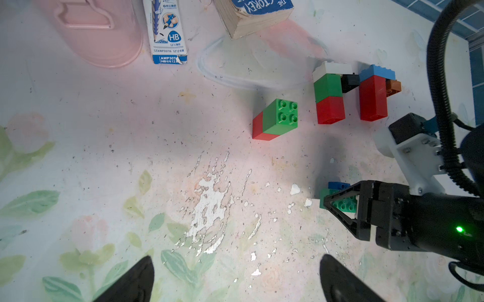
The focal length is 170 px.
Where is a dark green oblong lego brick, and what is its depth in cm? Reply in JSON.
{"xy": [279, 116], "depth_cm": 21.1}
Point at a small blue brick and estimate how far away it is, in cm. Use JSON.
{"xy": [373, 70], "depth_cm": 33.8}
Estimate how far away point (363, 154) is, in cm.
35.5
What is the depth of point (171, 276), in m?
0.232
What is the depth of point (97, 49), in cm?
20.0
